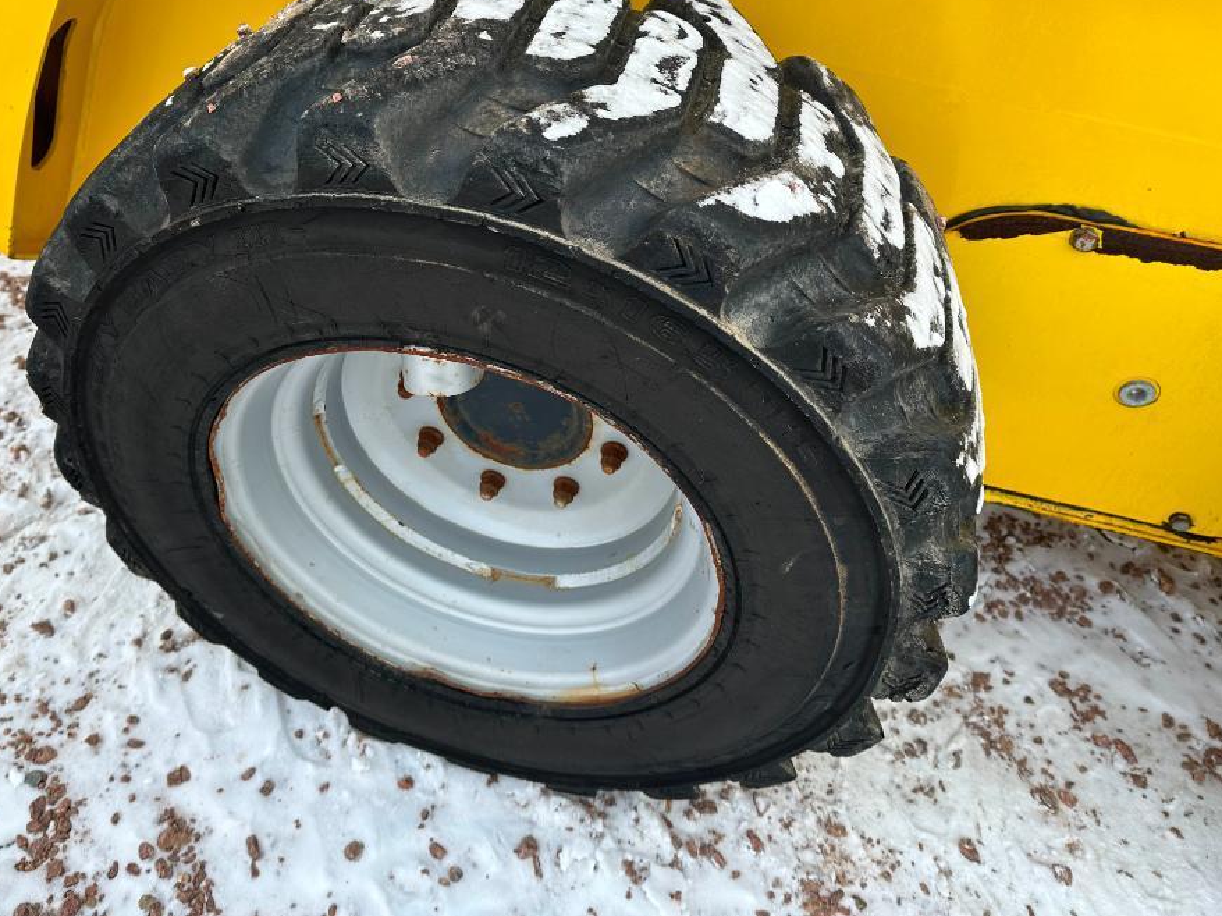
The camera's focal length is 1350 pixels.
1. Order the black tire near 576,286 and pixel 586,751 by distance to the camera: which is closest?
The black tire near 576,286.
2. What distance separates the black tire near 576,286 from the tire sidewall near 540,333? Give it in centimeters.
Around 5.2 cm.
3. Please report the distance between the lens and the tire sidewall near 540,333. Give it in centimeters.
Around 99.9 cm.
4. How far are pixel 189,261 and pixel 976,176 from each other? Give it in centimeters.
Around 66.8 cm.
